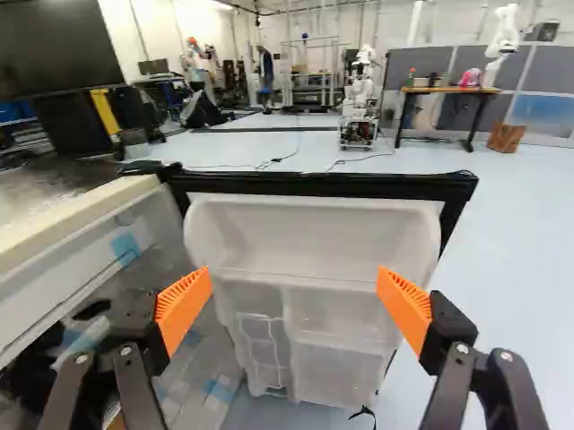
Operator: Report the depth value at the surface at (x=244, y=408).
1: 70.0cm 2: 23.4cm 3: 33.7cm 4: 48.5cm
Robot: 1: 70.0cm
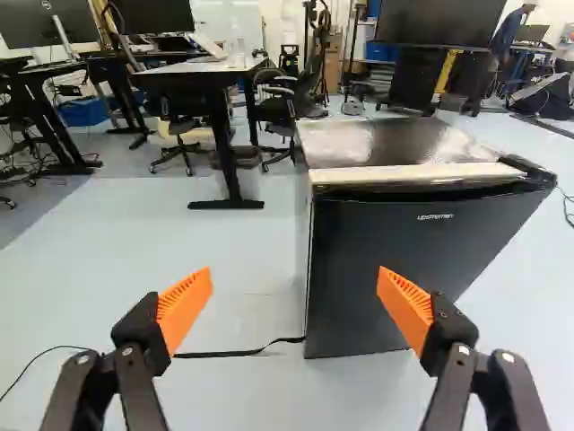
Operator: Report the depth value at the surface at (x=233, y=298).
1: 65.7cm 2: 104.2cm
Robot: 2: 104.2cm
